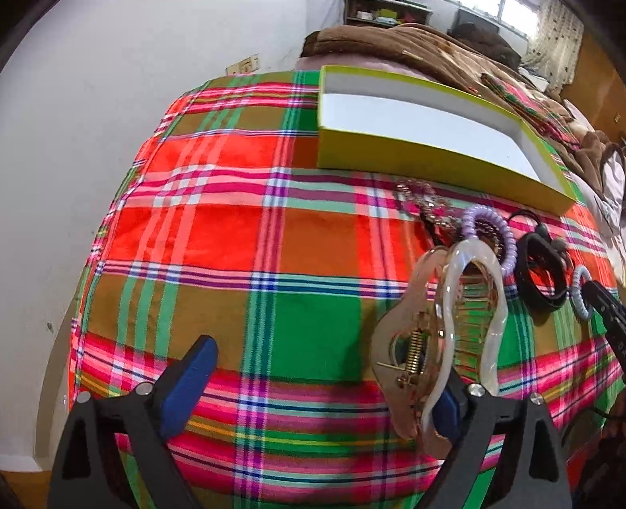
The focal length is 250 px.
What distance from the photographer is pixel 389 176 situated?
0.165 meters

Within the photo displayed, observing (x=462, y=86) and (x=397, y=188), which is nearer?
(x=397, y=188)

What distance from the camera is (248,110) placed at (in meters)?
0.208

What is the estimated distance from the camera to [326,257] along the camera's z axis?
0.133 metres

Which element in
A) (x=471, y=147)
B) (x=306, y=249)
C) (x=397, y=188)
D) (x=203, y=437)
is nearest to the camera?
(x=203, y=437)

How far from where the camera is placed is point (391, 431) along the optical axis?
3.57 inches

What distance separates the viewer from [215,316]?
116 mm

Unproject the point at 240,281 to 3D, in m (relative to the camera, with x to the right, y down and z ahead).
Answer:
(-0.038, 0.014, 0.125)

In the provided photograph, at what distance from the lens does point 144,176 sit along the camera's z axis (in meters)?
0.164

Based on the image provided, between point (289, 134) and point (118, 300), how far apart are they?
17.9cm

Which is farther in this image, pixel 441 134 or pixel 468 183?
pixel 441 134

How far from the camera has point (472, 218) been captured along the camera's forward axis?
13.0cm

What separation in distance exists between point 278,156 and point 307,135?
0.124 feet

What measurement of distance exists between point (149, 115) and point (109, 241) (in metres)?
0.787

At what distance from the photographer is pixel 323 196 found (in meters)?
0.152

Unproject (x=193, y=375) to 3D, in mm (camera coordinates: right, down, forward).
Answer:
(-46, 46, 77)

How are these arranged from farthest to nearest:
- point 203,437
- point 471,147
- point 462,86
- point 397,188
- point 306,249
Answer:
1. point 462,86
2. point 471,147
3. point 397,188
4. point 306,249
5. point 203,437

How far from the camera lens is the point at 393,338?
0.315 feet

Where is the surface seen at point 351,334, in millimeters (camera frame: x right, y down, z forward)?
(19, 39, 114)

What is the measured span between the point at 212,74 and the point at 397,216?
41.81 inches

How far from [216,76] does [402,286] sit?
1.118 metres

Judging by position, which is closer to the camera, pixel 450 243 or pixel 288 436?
pixel 288 436

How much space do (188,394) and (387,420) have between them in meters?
0.090
